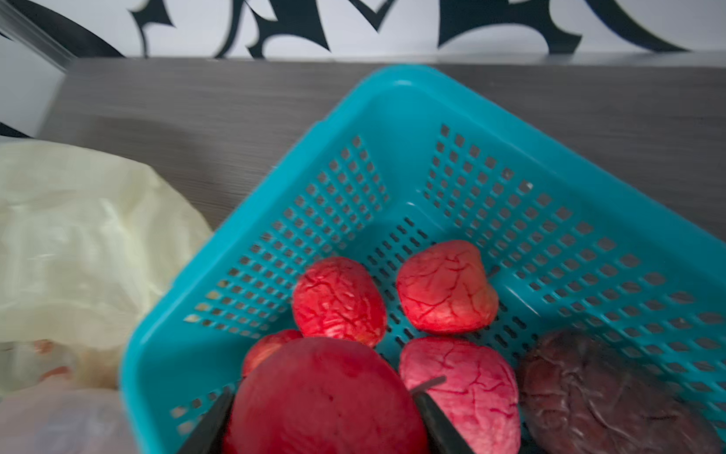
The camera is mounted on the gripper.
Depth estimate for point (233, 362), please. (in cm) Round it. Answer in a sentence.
From the viewpoint of this photo, point (233, 362) is 22 cm away.
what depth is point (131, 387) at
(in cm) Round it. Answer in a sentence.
Point (131, 387) appears at a camera distance of 16 cm.
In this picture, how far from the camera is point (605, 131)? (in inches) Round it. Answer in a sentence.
Point (605, 131) lies at roughly 10 in from the camera.
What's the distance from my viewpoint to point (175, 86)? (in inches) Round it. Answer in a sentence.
Looking through the camera, point (175, 86) is about 16 in away.
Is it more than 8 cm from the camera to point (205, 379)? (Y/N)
Y
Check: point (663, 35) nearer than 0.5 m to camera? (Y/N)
Y
